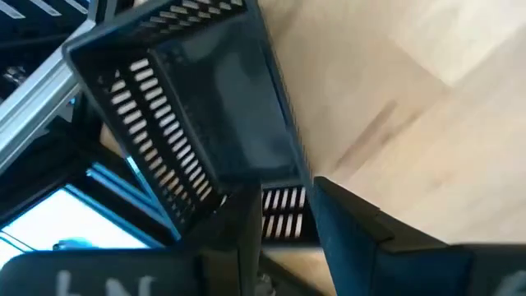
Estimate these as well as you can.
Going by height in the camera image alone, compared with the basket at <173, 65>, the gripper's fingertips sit lower.
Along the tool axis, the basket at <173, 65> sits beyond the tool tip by 9.4 centimetres.
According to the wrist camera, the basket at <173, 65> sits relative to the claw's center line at 4.5 centimetres up.
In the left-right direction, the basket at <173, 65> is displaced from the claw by 7.2 centimetres to the left.
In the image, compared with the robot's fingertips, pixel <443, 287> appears lower.
